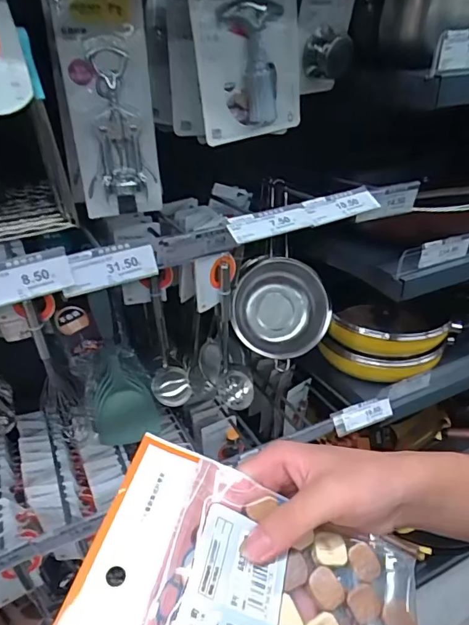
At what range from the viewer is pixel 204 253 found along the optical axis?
1.811ft

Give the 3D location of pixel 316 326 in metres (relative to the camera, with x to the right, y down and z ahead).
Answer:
(0.160, 0.027, 0.894)

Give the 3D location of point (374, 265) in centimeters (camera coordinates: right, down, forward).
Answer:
(22.8, -7.7, 74.6)

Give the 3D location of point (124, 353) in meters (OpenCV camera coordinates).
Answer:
(-0.194, 0.073, 0.820)

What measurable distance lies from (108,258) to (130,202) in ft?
0.39

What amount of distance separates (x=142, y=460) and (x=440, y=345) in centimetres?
76.7

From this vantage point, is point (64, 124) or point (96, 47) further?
point (64, 124)

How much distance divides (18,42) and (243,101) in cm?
24.4

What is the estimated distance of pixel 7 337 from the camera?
0.68 m

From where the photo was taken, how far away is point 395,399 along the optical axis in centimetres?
84.8

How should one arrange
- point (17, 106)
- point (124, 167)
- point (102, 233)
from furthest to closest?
point (102, 233) > point (124, 167) > point (17, 106)

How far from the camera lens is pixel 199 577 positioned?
22.6 centimetres

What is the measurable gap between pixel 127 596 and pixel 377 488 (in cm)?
14.9

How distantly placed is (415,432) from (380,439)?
3.47 inches

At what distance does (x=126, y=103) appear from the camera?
523 mm

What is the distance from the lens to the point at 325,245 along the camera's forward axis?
82.7cm

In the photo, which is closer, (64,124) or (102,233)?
(64,124)

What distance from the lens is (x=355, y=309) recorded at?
0.96 meters

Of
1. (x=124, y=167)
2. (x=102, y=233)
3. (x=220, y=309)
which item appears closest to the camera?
(x=124, y=167)

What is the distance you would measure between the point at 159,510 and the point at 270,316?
0.73 meters

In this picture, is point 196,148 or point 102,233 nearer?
point 196,148

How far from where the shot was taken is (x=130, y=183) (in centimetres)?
55.5

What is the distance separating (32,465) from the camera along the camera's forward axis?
849 millimetres
